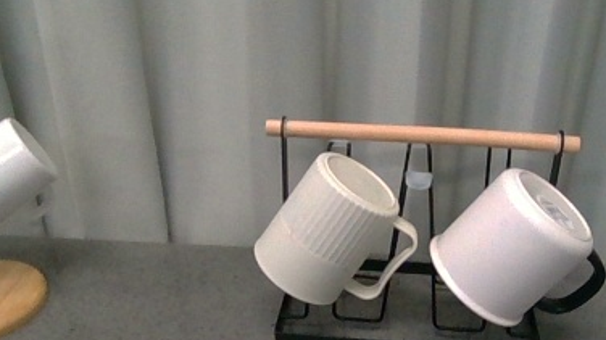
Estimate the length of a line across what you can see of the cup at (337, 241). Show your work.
Actual size: about 11.3 cm
Edge pixels: (297, 297), (382, 181)
Size in pixels = sqrt((382 - 297)^2 + (297 - 181)^2) = 144 px
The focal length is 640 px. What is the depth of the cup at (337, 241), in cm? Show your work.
Distance from the camera = focal length * actual size / size in pixels = 640 * 11.3 / 144 = 50.2 cm
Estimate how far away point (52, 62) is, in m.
0.594
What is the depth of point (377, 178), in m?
0.512
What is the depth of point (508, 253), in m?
0.456
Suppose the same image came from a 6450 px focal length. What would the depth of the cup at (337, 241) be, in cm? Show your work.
Distance from the camera = focal length * actual size / size in pixels = 6450 * 11.3 / 144 = 506.1 cm
